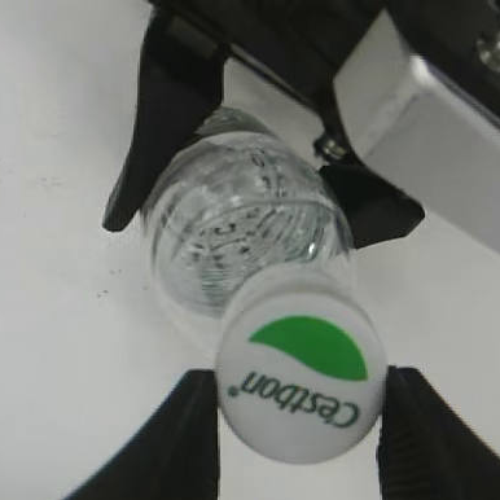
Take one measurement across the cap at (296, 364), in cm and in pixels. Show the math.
Physical size ~ 3.0 cm
Edge pixels: (218, 352), (385, 378)
Size in the image = sqrt((385 - 218)**2 + (378 - 352)**2) = 169 px
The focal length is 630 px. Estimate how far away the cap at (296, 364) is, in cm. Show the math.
Distance from the camera = focal length * physical size / size in the image = 630 * 3.0 / 169 = 11.2 cm
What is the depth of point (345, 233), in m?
0.180
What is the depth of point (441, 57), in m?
0.113
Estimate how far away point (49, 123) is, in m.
0.252
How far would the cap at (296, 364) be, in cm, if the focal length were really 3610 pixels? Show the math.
Distance from the camera = focal length * physical size / size in the image = 3610 * 3.0 / 169 = 64.1 cm
